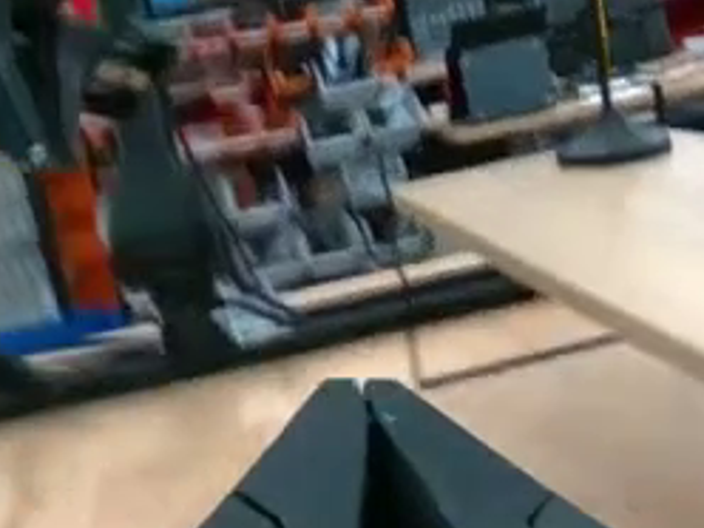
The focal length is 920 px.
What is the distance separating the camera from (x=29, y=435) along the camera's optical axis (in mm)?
700

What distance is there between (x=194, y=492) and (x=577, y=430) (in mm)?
237

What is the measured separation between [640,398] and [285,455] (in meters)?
0.544

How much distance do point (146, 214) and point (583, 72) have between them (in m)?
2.327

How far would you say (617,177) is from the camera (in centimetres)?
53.4

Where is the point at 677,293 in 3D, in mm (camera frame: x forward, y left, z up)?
(337, -114, -10)

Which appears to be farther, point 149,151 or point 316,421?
point 149,151

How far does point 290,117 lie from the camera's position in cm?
245.7

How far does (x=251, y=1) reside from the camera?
2.413m

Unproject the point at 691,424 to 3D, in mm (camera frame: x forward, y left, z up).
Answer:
(548, -193, -92)

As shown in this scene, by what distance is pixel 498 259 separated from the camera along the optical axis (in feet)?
1.460

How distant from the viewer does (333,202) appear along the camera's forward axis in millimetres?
2545

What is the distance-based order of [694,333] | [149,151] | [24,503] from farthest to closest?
[149,151], [24,503], [694,333]

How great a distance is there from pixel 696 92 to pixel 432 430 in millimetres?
2657

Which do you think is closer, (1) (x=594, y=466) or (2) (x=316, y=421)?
(2) (x=316, y=421)

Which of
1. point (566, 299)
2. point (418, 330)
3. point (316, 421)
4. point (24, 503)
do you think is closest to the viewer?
point (316, 421)

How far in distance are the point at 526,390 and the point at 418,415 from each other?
1.815ft

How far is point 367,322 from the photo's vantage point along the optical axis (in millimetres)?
783

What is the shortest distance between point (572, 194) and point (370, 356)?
0.271 meters

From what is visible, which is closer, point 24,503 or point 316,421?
point 316,421

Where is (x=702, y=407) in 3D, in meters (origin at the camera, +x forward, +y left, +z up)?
(0.569, -0.207, -0.086)

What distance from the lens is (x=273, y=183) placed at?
2.486 meters

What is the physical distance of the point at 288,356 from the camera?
77.0 cm
